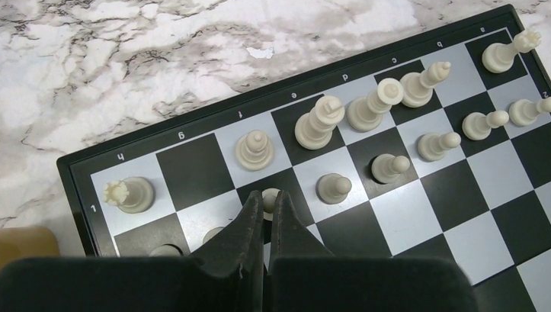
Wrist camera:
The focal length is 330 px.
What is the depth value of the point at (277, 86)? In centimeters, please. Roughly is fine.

18

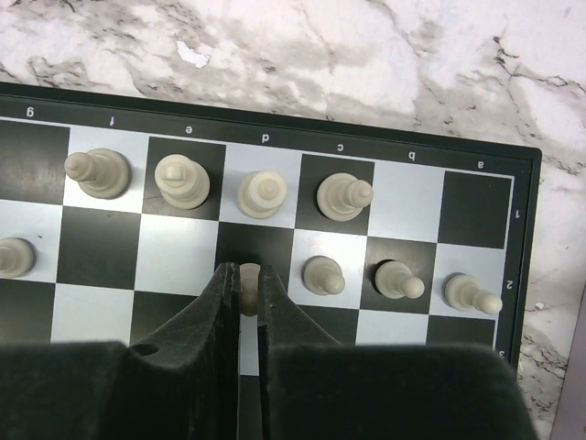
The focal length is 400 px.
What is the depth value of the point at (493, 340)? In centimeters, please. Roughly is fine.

18

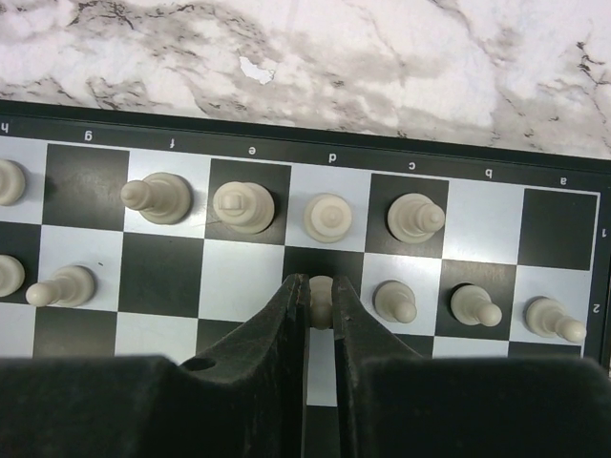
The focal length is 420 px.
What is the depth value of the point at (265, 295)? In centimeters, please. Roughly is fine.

17

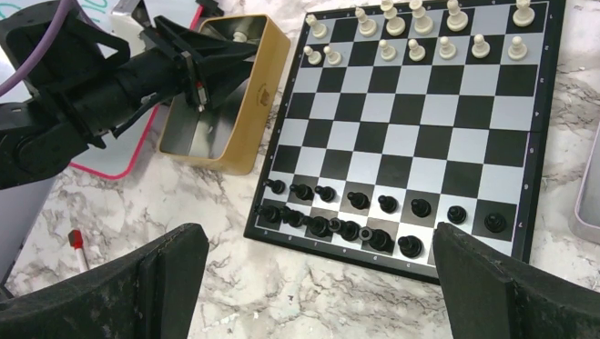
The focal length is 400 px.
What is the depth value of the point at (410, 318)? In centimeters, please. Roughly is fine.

34

